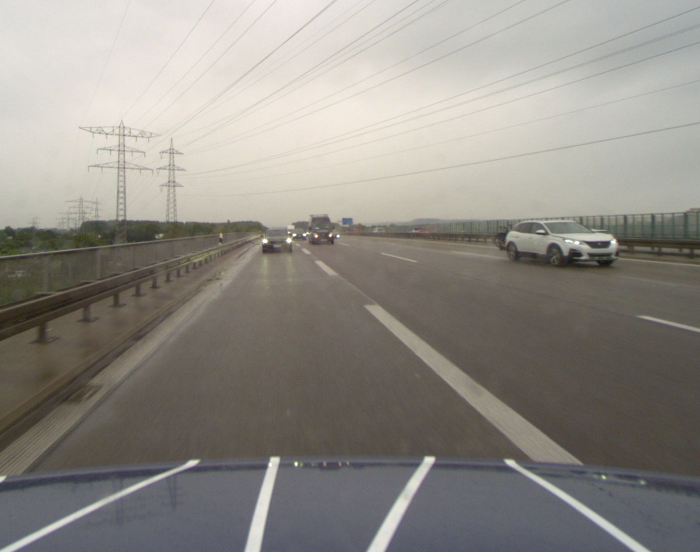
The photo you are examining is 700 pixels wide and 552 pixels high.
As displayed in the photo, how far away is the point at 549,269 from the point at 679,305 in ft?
22.9

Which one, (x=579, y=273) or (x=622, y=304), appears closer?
(x=622, y=304)

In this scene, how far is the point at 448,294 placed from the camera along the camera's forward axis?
1072 centimetres

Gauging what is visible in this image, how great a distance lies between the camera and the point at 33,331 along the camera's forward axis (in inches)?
180

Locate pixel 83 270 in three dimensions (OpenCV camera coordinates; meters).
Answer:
(-5.36, -0.07, 8.43)

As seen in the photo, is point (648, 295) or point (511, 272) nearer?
point (648, 295)

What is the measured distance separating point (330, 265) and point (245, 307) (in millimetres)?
8879

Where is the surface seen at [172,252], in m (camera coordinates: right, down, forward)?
(-6.54, -0.82, 15.84)

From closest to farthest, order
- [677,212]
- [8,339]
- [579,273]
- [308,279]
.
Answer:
[8,339] → [308,279] → [579,273] → [677,212]

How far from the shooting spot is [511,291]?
1107 centimetres

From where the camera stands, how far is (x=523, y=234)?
18.8 metres

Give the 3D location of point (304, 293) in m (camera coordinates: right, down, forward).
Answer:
(-1.16, 0.41, 10.73)

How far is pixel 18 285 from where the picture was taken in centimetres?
614

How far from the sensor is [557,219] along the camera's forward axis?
61.2 metres

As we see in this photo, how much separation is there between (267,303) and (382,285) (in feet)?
11.7

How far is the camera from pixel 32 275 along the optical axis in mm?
6597

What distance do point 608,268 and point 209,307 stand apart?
12833mm

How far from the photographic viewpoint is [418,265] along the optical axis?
58.6 ft

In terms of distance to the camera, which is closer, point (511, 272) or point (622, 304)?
point (622, 304)

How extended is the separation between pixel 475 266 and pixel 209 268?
9743mm

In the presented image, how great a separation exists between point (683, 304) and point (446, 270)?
7194mm

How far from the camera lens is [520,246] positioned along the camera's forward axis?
1853 cm

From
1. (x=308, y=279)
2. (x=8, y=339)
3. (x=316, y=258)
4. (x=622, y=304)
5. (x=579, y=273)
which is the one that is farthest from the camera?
(x=316, y=258)
